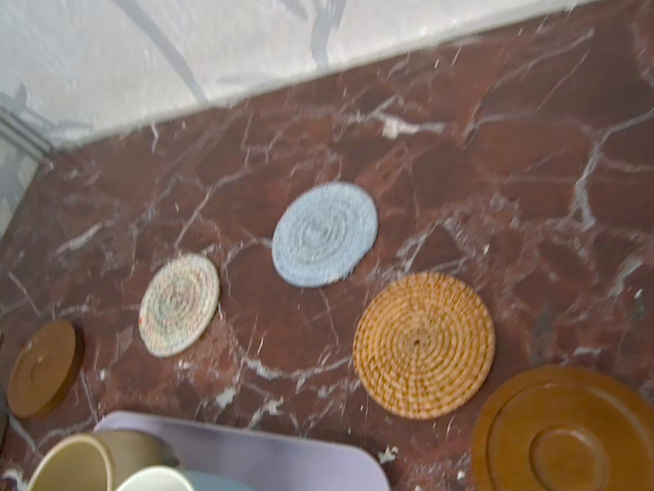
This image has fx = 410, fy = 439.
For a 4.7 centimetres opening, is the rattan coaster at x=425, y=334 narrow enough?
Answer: No
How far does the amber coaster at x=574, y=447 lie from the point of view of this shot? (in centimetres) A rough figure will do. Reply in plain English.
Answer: The z-distance from the camera to the amber coaster at x=574, y=447 is 24 centimetres.
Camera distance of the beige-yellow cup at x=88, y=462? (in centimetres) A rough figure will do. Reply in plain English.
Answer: The beige-yellow cup at x=88, y=462 has a depth from the camera of 31 centimetres.
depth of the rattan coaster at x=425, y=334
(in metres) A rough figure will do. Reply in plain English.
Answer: The z-distance from the camera to the rattan coaster at x=425, y=334 is 0.31 metres.
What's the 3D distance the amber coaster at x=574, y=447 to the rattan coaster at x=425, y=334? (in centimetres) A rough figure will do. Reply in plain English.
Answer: Taking depth into account, the amber coaster at x=574, y=447 and the rattan coaster at x=425, y=334 are 11 centimetres apart.
